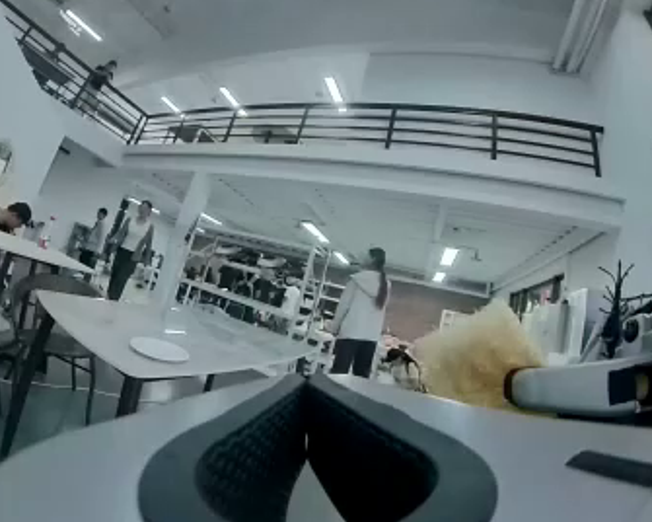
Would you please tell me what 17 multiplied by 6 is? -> 17 multiplied by 6 is 102.
What depth would a depth sensor at the camera report for the plate at <158, 351> in feet? -> 2.2 ft.
whether the surface at <121, 74> is farther from the viewer than the surface at <427, 73>
Yes or no? -> Yes.
What's the depth of the surface at <331, 36> in this frame in feet? -> 13.2 ft.
The table at <96, 316> is how far from the camera in feet? -> 2.4 ft.
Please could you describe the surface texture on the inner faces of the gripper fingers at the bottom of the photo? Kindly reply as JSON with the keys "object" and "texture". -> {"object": "gripper fingers", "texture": "bumpy, with a repeating raised pattern"}
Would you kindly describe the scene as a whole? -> This is a bright, high-ceilinged indoor space with an upper level overlooking the main floor. There are tables in the foreground, shelves of equipment further back, and several people standing or sitting around the room. A gripper's dark fingers are visible at the bottom of the view.
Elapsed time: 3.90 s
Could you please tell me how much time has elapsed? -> The elapsed time is 3.90 s.
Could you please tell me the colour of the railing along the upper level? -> The railing along the upper level is black.
